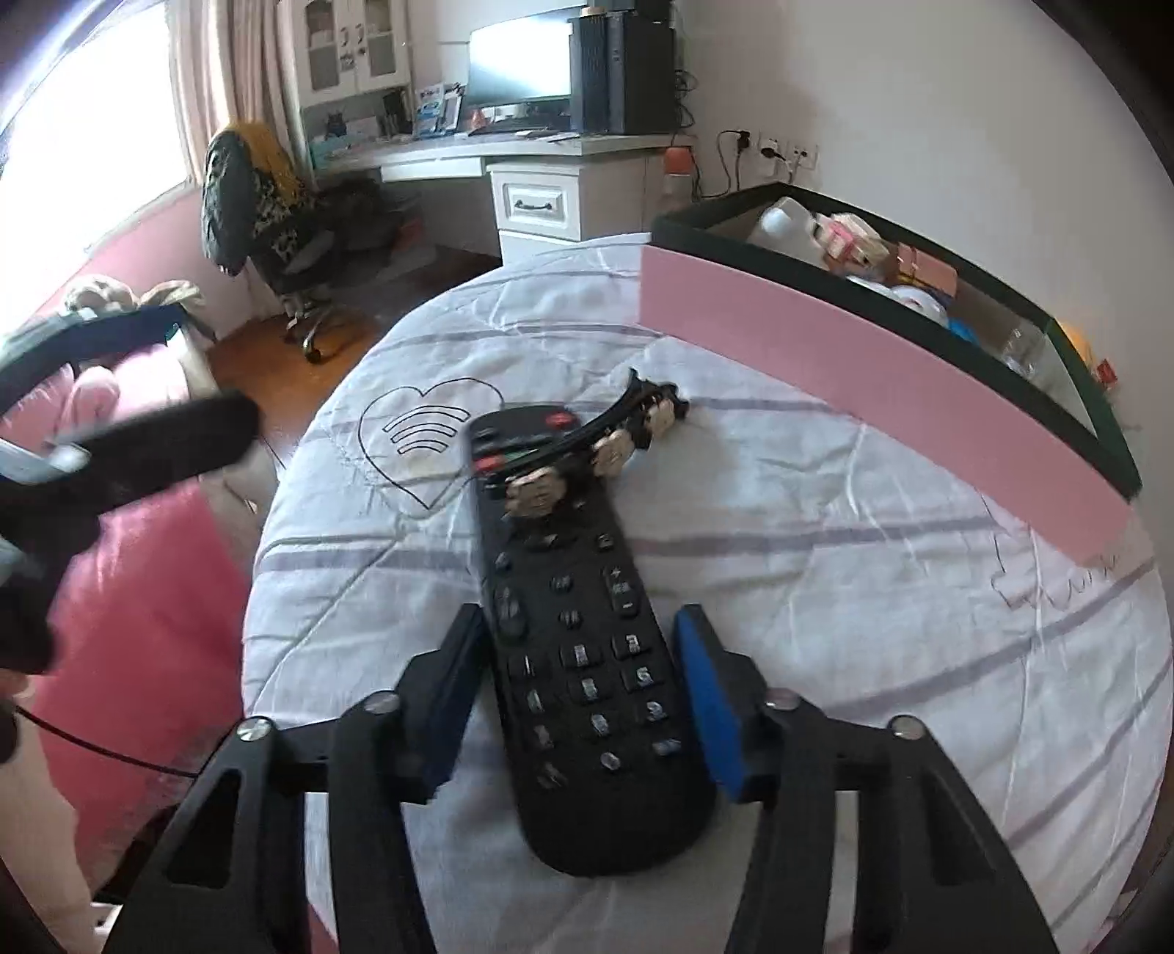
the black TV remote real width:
4 cm
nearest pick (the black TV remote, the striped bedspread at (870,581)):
the black TV remote
